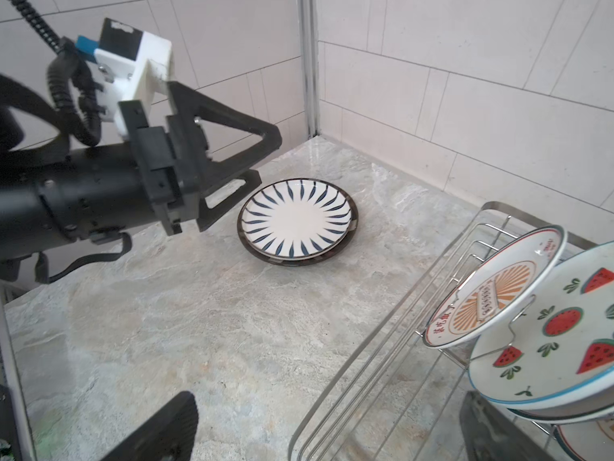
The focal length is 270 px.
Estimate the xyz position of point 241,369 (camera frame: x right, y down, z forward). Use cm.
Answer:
(-8.5, 17.2, 35.1)

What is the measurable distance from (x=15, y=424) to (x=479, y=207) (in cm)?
78.8

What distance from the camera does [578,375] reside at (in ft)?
0.630

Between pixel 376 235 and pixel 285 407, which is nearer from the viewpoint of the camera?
pixel 285 407

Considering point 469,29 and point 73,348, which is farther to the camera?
point 469,29

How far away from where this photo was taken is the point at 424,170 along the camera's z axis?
0.617 m

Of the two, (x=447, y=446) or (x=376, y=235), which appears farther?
(x=376, y=235)

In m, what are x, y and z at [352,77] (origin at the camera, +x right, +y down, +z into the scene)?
(0.107, -0.329, 0.655)

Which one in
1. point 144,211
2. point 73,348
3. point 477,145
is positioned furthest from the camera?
point 477,145

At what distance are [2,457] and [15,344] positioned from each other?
166 mm

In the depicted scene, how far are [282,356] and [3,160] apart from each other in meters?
0.308

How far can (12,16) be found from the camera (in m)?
0.398

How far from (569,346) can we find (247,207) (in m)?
0.482

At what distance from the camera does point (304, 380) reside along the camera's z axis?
0.336 meters

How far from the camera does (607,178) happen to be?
391 mm

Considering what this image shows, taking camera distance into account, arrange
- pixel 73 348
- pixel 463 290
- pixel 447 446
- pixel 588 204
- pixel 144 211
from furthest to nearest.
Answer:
1. pixel 588 204
2. pixel 73 348
3. pixel 463 290
4. pixel 447 446
5. pixel 144 211

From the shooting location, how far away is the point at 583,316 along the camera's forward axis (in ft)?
0.772

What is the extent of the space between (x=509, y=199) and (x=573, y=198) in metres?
0.091

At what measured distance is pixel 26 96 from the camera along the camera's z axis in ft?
0.550

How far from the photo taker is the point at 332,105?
73.7cm

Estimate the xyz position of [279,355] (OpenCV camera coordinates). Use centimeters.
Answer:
(-3.7, 16.0, 36.1)

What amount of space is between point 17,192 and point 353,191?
0.504 m

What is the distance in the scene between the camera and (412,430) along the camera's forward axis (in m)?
0.288
